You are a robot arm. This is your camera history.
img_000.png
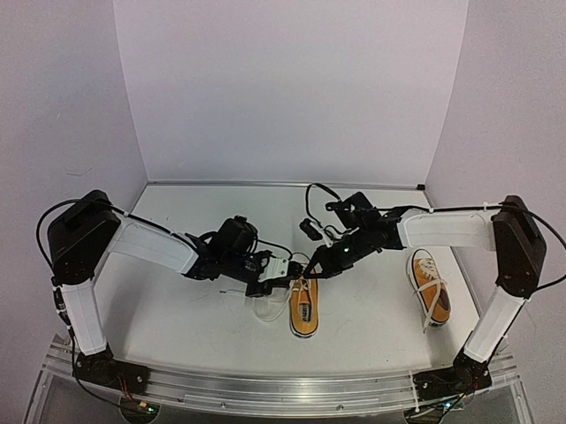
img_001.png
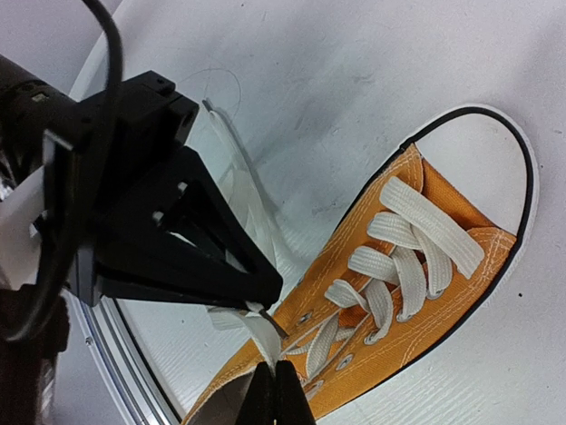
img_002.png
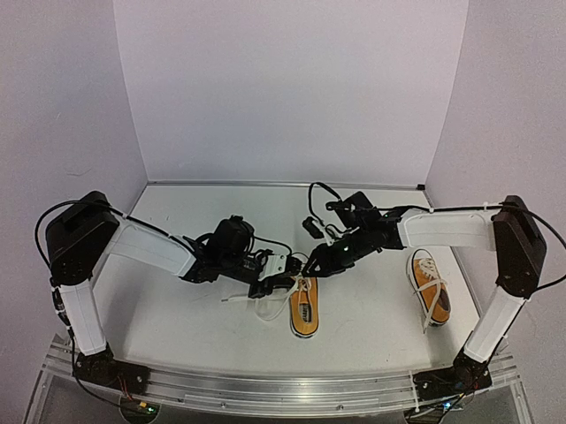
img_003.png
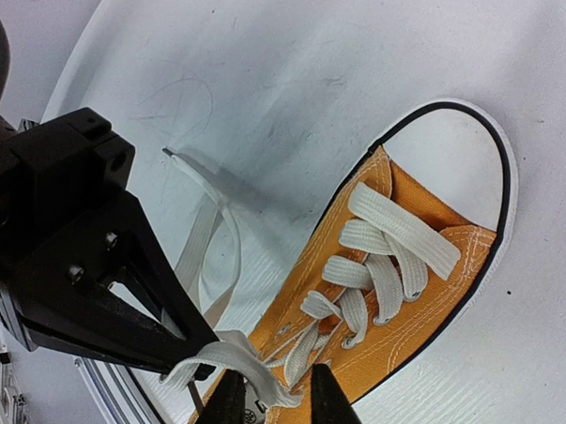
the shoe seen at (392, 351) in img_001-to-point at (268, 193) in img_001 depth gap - 3.6 in
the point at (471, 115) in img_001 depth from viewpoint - 4.6 in
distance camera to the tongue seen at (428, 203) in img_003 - 4.8 in
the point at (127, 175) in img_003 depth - 4.8 in
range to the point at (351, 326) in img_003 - 4.8 in
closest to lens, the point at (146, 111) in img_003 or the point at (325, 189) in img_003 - the point at (325, 189) in img_003
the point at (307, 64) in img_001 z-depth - 8.4 in
